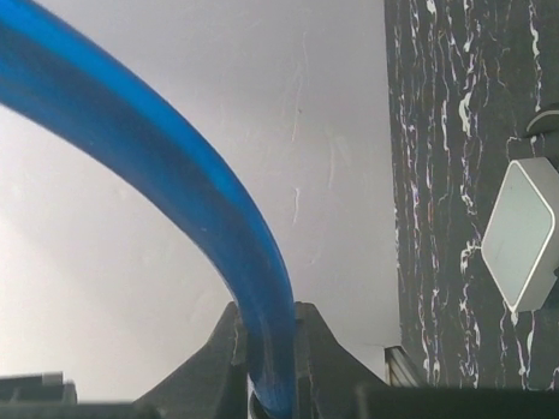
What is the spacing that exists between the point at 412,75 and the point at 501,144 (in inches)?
9.07

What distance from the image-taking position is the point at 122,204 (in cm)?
80.8

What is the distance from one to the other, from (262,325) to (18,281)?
0.822 m

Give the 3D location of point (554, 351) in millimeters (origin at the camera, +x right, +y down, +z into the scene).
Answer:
(208, 107, 383)

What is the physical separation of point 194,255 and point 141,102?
77.4 centimetres

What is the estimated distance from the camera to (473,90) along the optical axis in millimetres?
483

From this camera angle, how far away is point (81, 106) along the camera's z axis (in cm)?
6.5

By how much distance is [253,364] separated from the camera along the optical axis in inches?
4.46

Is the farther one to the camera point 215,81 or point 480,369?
point 215,81

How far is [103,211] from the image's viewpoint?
2.652 ft

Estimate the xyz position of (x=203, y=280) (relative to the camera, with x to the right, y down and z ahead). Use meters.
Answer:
(-0.121, 0.115, 0.835)

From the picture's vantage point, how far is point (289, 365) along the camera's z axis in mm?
113

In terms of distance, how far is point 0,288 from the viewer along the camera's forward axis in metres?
0.815

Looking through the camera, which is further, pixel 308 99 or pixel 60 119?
pixel 308 99

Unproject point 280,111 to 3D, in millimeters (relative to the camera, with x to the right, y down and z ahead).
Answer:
(2, -148, 802)

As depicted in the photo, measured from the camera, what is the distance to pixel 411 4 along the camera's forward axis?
2.055 ft

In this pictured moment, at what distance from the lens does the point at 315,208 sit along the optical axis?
0.829 m

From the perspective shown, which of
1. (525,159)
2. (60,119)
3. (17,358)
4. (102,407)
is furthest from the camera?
(17,358)

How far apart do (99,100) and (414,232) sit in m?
0.664

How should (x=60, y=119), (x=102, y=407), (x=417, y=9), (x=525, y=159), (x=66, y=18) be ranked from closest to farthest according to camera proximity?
(x=102, y=407), (x=60, y=119), (x=525, y=159), (x=417, y=9), (x=66, y=18)

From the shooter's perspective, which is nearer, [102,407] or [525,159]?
[102,407]

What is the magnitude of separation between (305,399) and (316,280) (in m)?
0.771

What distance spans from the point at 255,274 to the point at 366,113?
74.3 centimetres
